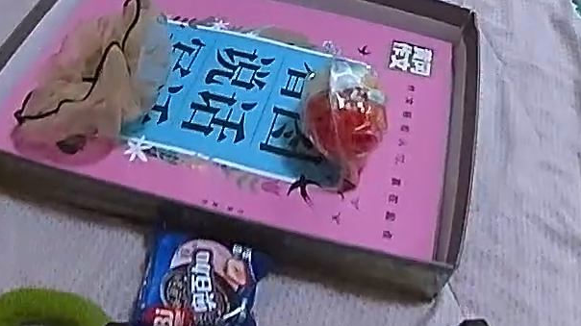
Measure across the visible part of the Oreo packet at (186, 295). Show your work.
Physical size ≈ 5.4 cm
Edge pixels: (141, 288), (253, 307)
Apparent size = √((253 − 141)² + (307 − 288)²) = 114 px
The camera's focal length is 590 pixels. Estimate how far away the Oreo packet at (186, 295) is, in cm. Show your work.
Distance = focal length × physical size ÷ apparent size = 590 × 5.4 ÷ 114 = 27.9 cm
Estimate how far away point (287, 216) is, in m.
0.324
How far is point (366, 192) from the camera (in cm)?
33.8
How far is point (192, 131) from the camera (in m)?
0.353
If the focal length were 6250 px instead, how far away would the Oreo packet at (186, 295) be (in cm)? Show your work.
Distance = focal length × physical size ÷ apparent size = 6250 × 5.4 ÷ 114 = 296.1 cm
